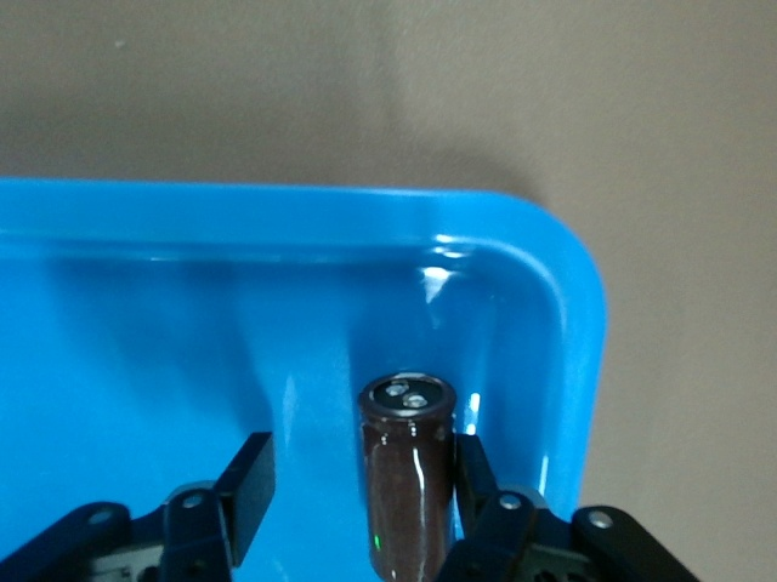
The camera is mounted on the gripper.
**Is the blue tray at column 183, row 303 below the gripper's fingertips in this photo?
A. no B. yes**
A

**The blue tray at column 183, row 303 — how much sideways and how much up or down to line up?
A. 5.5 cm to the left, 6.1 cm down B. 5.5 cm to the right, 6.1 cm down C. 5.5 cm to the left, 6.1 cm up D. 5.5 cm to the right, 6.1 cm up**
C

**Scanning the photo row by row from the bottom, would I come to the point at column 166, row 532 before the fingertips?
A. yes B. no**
A

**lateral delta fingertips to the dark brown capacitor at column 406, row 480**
1.4 cm to the right

